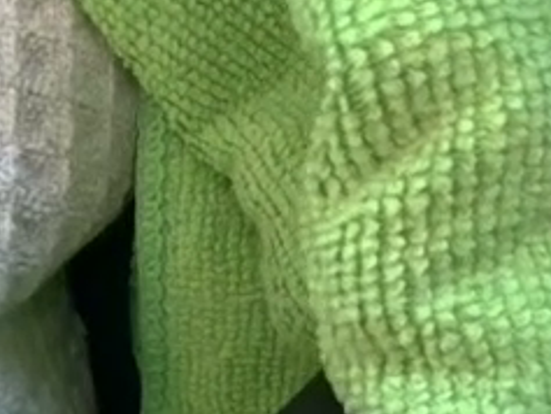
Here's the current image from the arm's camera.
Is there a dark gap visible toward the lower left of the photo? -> Yes, there is a dark gap there between the fabrics.
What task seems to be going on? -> handling or sorting towels
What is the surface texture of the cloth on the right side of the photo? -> It has a bumpy, looped texture arranged in rows.
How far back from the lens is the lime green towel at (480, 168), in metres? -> Approx. 0.07 metres
